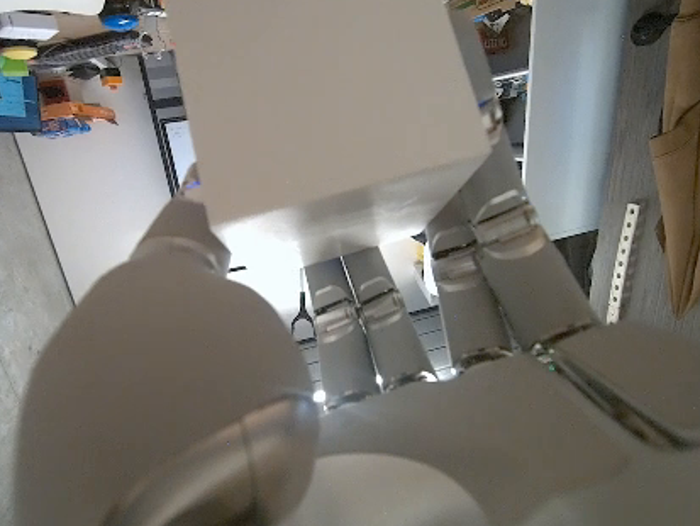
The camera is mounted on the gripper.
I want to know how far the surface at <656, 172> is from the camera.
129.4cm.
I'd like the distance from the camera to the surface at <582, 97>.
154.8cm.
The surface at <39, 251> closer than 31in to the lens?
No.
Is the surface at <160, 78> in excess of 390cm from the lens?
No.
